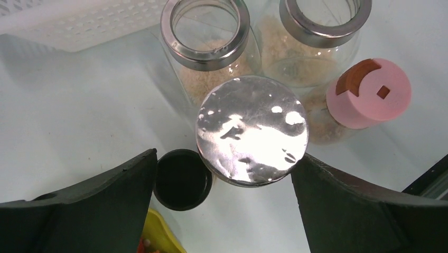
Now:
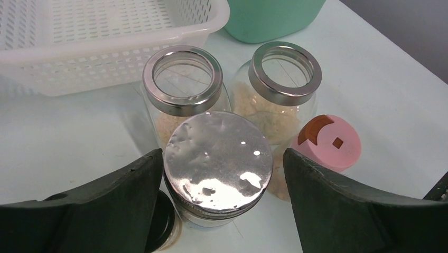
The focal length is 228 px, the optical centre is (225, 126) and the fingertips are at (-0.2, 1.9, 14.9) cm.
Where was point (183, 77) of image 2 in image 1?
[204, 22]
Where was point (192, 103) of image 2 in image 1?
[218, 56]
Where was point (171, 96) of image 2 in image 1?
[194, 50]
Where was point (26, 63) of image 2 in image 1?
[39, 25]
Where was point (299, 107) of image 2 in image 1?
[339, 48]
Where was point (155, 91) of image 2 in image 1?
[176, 45]
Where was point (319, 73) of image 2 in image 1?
[368, 2]
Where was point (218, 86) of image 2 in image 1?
[245, 32]
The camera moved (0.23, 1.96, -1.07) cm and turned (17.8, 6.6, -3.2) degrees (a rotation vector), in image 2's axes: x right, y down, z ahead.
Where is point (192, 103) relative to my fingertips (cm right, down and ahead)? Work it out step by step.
Same point in image 1: (218, 56)
Lens distortion: small
Without the rotation = (218, 56) rotated by (-17.8, -6.6, 3.2) degrees = (194, 128)
Shift in y = 128 − 103 = 25 px
Pixels from centre = 128 − 126 = 2 px
Depth = (focal length × move down − pixels from centre × move ahead) ÷ shift = (228 × 1.96 − 2 × (-1.07)) ÷ 25 = (446.88 − (-2.14)) ÷ 25 = 449.02 ÷ 25 = 18.0 cm
Right of the camera = (x − centre x) × depth ÷ focal length = (192 − 225) × 18.0 ÷ 228 = -2.6 cm
Down from the camera = (y − centre y) × depth ÷ focal length = (103 − 126) × 18.0 ÷ 228 = -1.8 cm
Offset = (right, down, depth) − fingertips = (-2.6, -1.8, 18.0) − (-0.2, 1.9, 14.9) = (-2.4, -3.7, 3.1) cm
Would the fingertips close on that exact spot? no
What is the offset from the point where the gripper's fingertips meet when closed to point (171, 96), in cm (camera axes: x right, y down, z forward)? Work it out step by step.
Same point in image 1: (194, 50)
Lens distortion: small
Without the rotation = (194, 50) rotated by (-17.8, -6.6, 3.2) degrees = (171, 120)
Shift in y = 120 − 96 = 24 px
Pixels from centre = 120 − 126 = -6 px
Depth = (focal length × move down − pixels from centre × move ahead) ÷ shift = (228 × 1.96 − (-6) × (-1.07)) ÷ 24 = (446.88 − 6.42) ÷ 24 = 440.46 ÷ 24 = 18.4 cm
Right of the camera = (x − centre x) × depth ÷ focal length = (171 − 225) × 18.4 ÷ 228 = -4.4 cm
Down from the camera = (y − centre y) × depth ÷ focal length = (96 − 126) × 18.4 ÷ 228 = -2.4 cm
Offset = (right, down, depth) − fingertips = (-4.4, -2.4, 18.4) − (-0.2, 1.9, 14.9) = (-4.2, -4.3, 3.5) cm
Would the fingertips close on that exact spot? no
